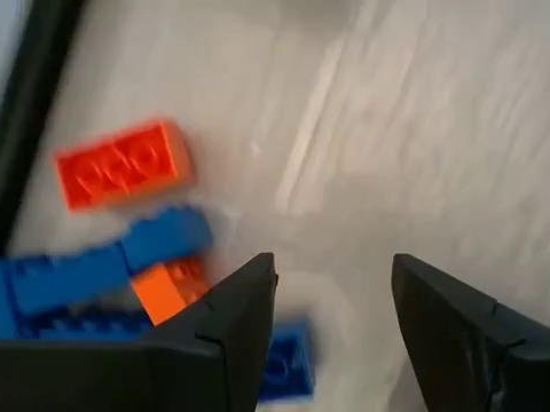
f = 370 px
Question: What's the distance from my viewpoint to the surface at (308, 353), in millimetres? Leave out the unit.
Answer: 183

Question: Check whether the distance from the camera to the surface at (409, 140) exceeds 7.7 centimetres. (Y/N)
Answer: Y

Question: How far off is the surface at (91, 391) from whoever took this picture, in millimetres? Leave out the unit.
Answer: 37

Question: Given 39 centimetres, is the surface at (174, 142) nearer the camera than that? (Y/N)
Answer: Y

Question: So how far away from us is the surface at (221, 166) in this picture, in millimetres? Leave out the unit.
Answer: 203

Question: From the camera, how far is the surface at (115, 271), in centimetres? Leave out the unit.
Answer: 17.9

